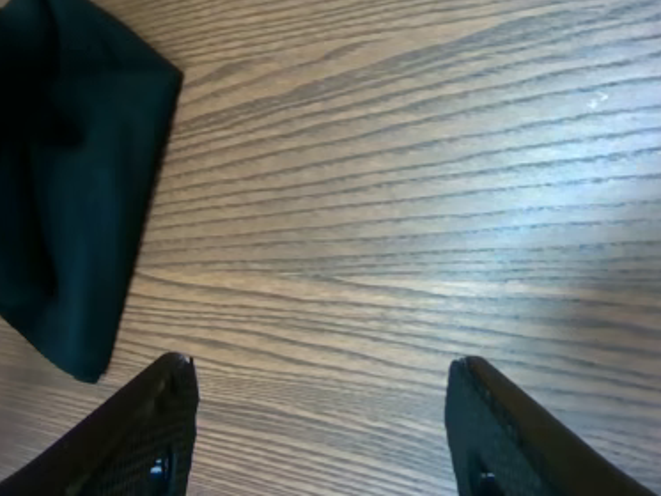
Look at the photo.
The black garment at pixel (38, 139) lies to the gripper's left.
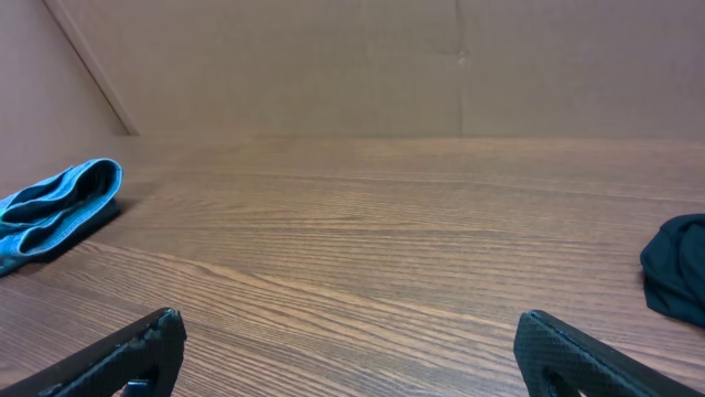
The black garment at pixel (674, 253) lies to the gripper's right.
